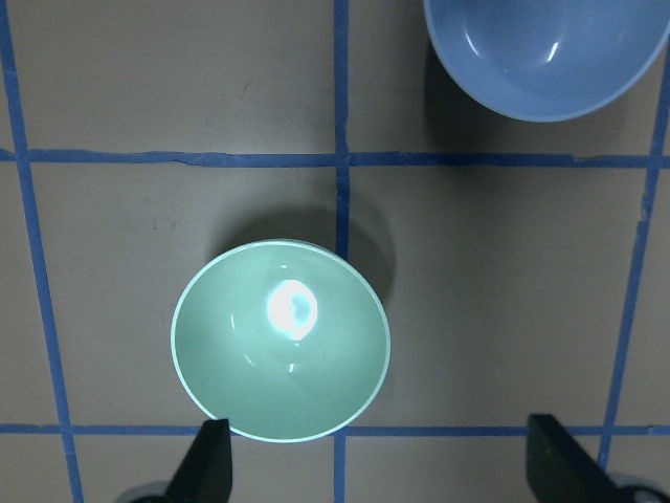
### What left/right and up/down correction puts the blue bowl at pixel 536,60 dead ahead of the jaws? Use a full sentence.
To line the gripper up with the blue bowl at pixel 536,60, it should move 123 mm right and 169 mm up.

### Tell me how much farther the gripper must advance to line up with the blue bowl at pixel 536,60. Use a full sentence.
To be level with the blue bowl at pixel 536,60, the gripper must still advance 195 mm.

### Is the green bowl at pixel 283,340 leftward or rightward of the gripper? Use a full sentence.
To grasp the green bowl at pixel 283,340, the jaws have to slide left.

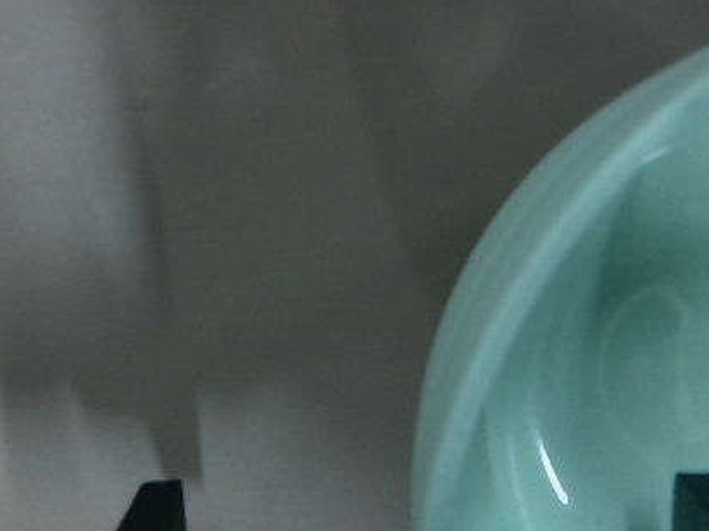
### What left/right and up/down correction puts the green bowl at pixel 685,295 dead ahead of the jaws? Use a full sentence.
To line the gripper up with the green bowl, it should move 53 mm right and 39 mm up.

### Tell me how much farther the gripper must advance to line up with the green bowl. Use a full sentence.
To be level with the green bowl, the gripper must still advance 8 mm.

